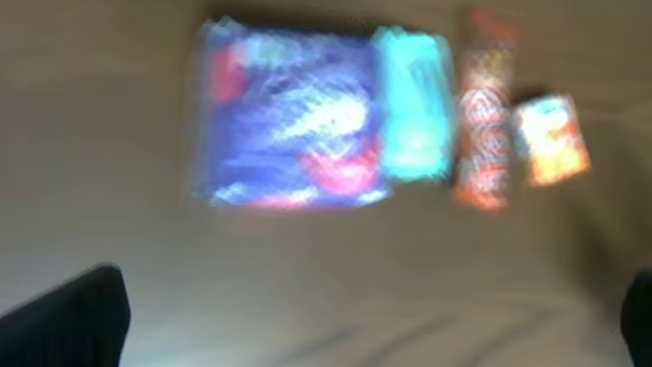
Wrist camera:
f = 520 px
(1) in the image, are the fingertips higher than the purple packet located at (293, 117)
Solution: no
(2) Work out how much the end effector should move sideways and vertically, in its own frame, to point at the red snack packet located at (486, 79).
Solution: 0.107 metres right, then 0.119 metres down
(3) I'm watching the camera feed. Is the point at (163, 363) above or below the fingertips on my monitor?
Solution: below
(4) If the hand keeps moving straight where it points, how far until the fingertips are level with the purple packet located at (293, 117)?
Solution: around 0.249 metres
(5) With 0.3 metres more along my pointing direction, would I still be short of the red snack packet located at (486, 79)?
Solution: yes
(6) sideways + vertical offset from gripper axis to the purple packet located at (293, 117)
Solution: 0.054 metres left, then 0.089 metres down
